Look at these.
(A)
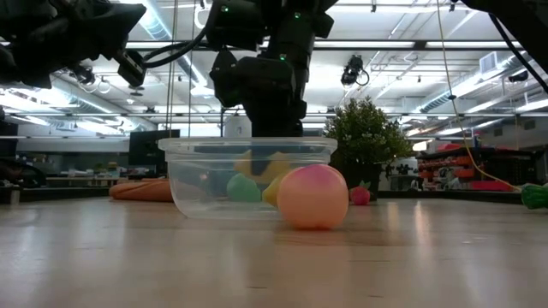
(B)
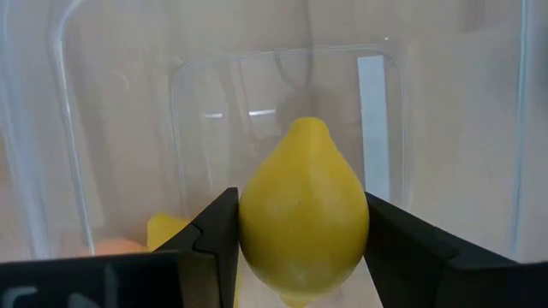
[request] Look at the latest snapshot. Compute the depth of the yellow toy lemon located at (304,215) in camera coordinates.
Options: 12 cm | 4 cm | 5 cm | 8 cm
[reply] 8 cm
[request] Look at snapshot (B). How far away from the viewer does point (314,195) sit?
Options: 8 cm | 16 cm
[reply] 8 cm
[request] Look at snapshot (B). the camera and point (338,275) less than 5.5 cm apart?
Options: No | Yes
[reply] No
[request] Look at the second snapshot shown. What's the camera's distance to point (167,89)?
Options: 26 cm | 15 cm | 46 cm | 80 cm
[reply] 15 cm
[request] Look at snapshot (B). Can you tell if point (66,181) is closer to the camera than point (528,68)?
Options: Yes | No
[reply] No
